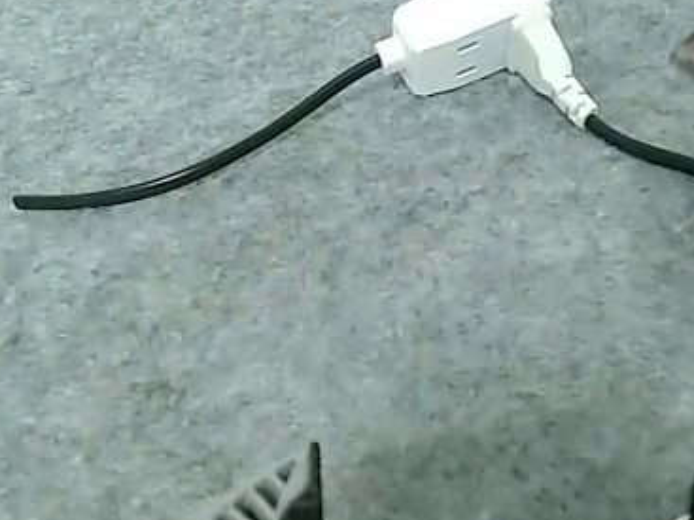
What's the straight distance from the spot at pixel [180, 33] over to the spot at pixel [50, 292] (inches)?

5.1

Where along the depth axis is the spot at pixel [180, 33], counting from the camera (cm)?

34.2

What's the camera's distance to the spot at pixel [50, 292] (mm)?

259

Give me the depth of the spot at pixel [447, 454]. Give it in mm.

201

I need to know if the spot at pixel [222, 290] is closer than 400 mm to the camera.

Yes

